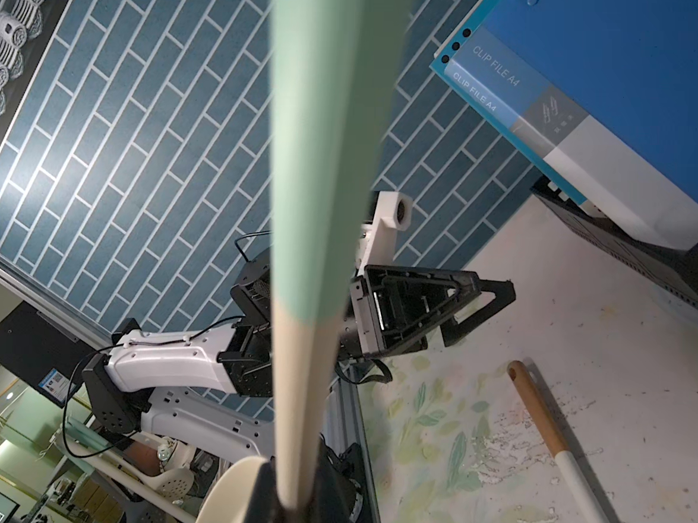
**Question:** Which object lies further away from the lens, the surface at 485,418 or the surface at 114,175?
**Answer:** the surface at 114,175

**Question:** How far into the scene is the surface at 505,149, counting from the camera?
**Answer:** about 30.7 inches

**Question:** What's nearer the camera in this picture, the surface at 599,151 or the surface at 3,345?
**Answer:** the surface at 599,151

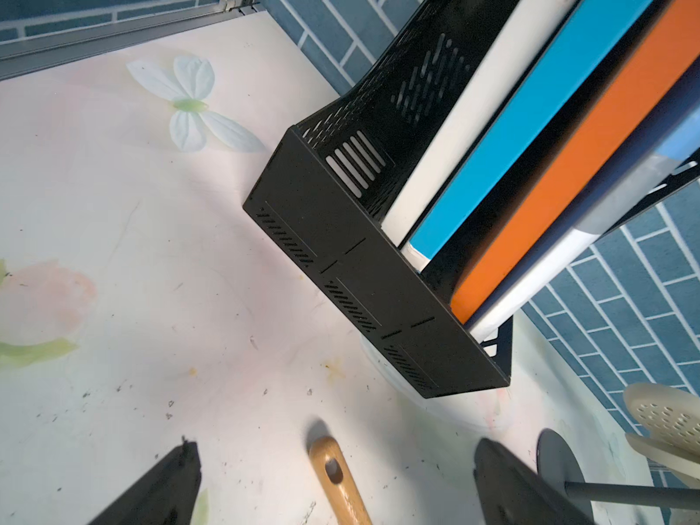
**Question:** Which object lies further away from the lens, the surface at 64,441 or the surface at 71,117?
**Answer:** the surface at 71,117

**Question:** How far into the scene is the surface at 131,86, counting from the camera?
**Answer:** about 9.5 inches

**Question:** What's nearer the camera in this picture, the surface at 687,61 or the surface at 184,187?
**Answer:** the surface at 687,61

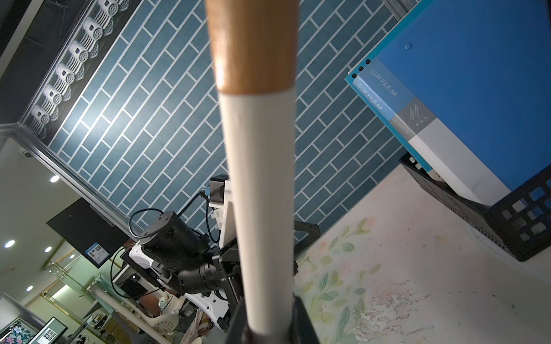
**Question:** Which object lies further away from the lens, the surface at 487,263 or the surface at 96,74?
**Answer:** the surface at 96,74

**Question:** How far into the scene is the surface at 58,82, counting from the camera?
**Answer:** about 27.0 inches

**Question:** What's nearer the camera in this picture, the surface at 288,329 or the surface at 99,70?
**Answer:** the surface at 288,329

